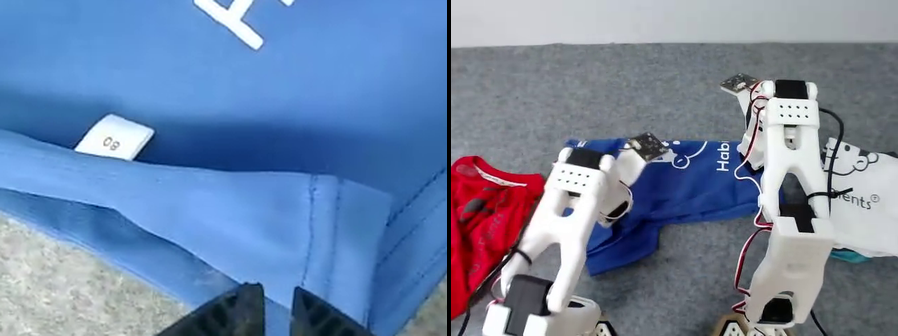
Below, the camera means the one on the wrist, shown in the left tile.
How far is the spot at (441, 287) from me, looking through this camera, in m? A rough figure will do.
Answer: 0.18 m
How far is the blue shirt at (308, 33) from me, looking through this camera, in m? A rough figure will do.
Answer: 0.15 m
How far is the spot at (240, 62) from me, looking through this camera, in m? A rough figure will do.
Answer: 0.16 m
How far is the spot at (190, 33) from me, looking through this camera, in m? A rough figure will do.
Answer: 0.16 m
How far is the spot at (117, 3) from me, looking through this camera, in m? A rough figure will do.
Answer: 0.16 m
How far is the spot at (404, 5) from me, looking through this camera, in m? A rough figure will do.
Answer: 0.14 m
